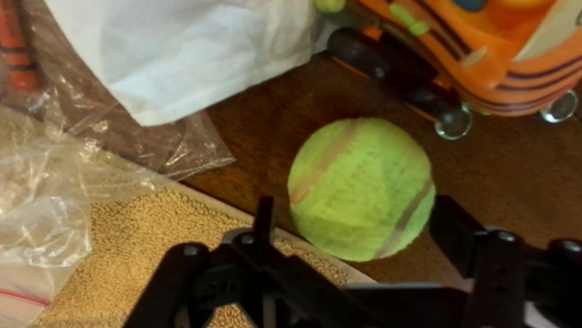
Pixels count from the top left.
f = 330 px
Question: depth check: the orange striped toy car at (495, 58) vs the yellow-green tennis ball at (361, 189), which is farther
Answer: yellow-green tennis ball

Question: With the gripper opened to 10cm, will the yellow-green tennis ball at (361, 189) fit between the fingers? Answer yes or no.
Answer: Yes.

